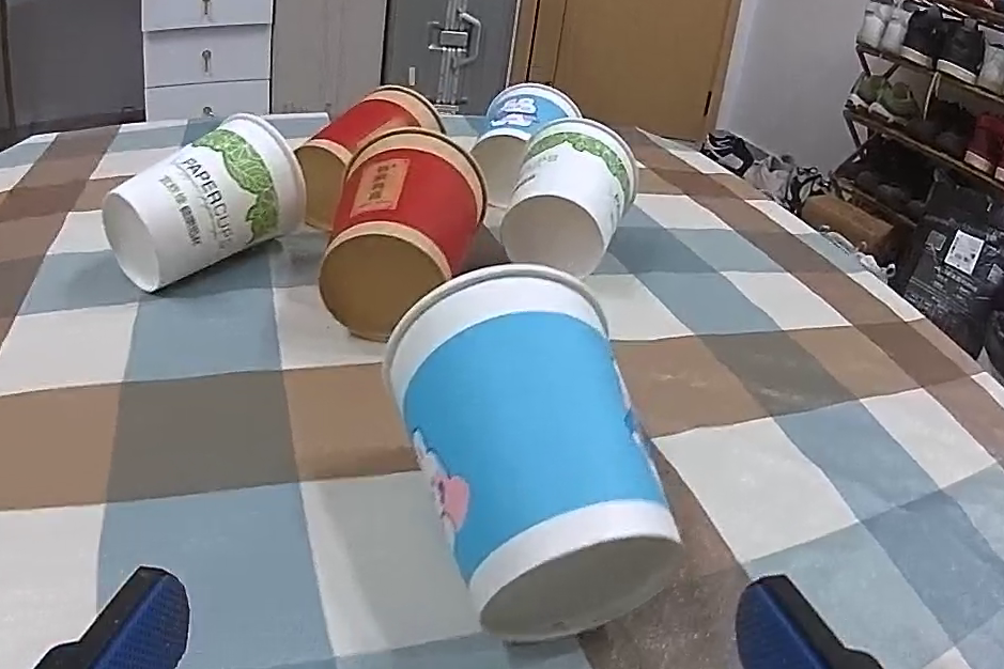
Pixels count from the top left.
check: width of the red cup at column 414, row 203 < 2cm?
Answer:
no
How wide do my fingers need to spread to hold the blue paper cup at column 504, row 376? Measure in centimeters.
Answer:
To grasp the blue paper cup at column 504, row 376, the gripper must open about 5.4cm.
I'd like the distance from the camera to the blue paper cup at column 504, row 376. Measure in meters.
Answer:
The distance between the lens and the blue paper cup at column 504, row 376 is 0.161m.
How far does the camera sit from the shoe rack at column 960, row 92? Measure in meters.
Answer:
In this image, the depth of the shoe rack at column 960, row 92 is roughly 1.312m.
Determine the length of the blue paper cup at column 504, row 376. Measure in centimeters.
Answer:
The longest measurement of the blue paper cup at column 504, row 376 is around 10.1cm.
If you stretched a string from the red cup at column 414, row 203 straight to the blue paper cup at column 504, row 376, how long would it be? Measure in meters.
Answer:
Measured in 3D, the distance from the red cup at column 414, row 203 to the blue paper cup at column 504, row 376 is 0.123m.
